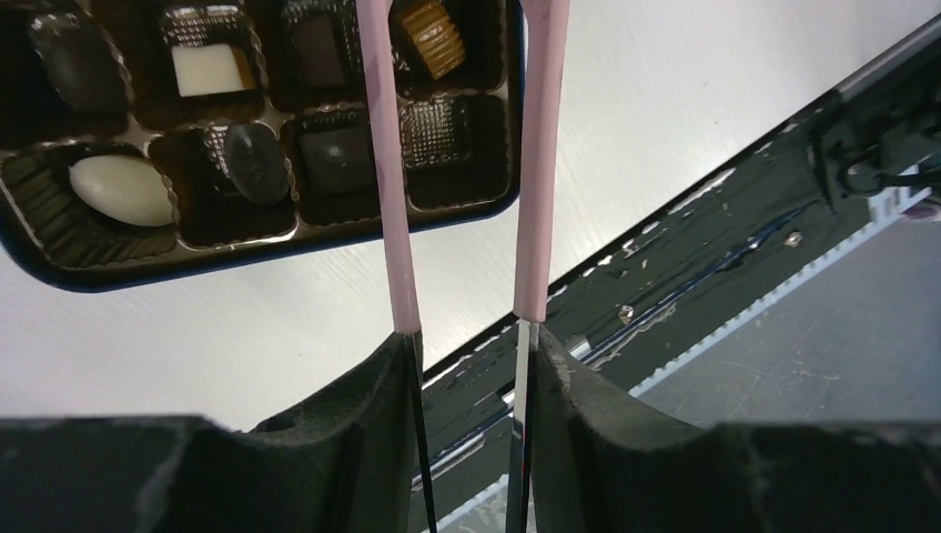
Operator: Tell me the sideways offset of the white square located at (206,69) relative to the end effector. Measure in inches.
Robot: Left 3.6 inches.
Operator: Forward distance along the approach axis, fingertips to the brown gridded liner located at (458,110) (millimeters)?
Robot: 106 millimeters.
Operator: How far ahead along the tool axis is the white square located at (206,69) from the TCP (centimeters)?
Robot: 7.7 centimeters.
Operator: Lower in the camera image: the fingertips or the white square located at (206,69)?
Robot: The fingertips.
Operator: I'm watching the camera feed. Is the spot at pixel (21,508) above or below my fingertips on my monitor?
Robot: Below.
